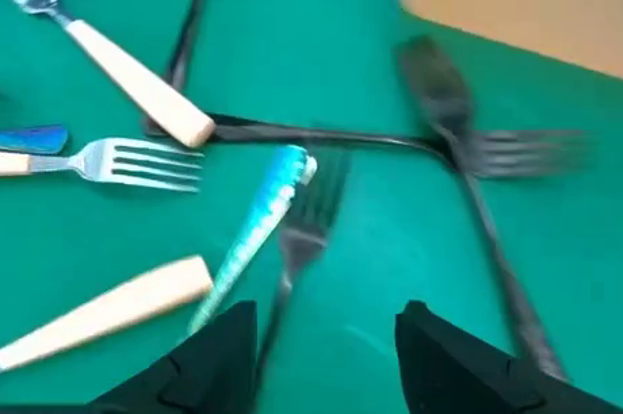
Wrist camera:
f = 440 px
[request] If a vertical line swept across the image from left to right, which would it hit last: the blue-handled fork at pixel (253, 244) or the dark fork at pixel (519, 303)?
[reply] the dark fork
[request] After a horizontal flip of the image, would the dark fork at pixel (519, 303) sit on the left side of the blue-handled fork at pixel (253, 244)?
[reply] yes
